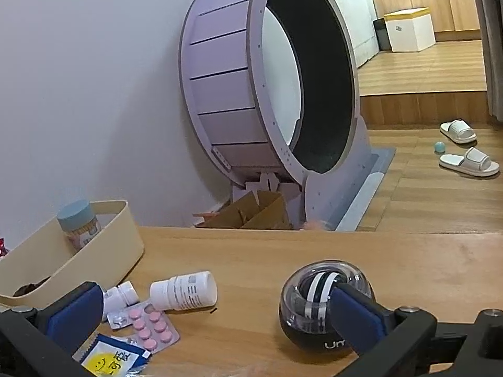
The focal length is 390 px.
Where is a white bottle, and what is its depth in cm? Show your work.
Position in the image: (189, 291)
Edges: (149, 298), (216, 287)
Size in pixels = √((216 - 149)² + (298 - 287)²) = 68 px
Actual size ≈ 6.5 cm
Depth = focal length × actual size / size in pixels = 390 × 6.5 / 68 = 37.3 cm
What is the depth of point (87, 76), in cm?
106.5
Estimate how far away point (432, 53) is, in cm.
242.3
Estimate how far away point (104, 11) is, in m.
1.080
